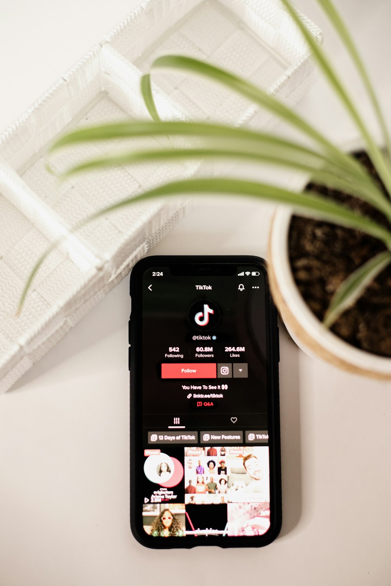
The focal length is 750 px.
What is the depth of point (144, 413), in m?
0.398
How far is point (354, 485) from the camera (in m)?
0.404
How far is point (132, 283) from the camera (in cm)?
40.0
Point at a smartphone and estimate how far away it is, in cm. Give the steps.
Location: (204, 404)
Edge pixels: (201, 258), (206, 544)
Span in the image = √((206 − 201)² + (544 − 258)²) = 286 px
Real span ≈ 15.2 cm
Depth = focal length × real span / span in the image = 750 × 15.2 / 286 = 39.9 cm
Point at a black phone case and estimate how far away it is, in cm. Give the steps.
Location: (138, 410)
Edge pixels: (178, 255), (220, 546)
Span in the image = √((220 − 178)² + (546 − 255)²) = 294 px
Real span ≈ 15.5 cm
Depth = focal length × real span / span in the image = 750 × 15.5 / 294 = 39.5 cm
